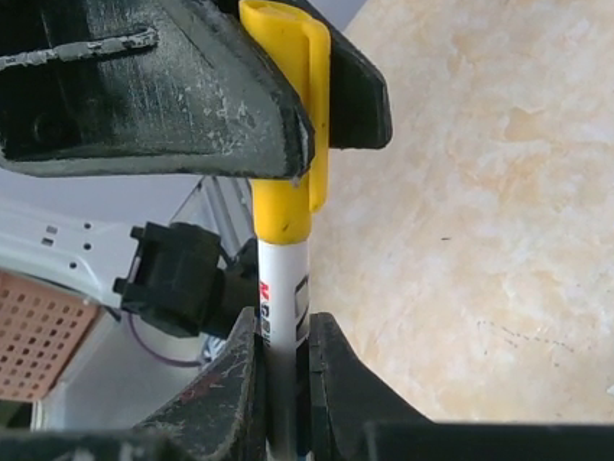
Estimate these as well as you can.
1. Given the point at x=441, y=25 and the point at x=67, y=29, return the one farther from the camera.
The more distant is the point at x=441, y=25.
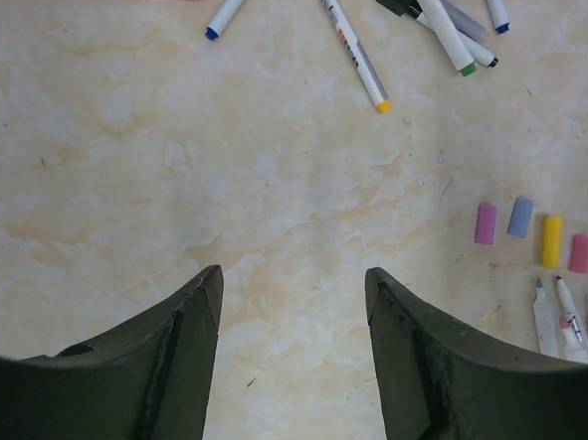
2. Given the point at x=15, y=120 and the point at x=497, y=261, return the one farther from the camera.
The more distant is the point at x=497, y=261.
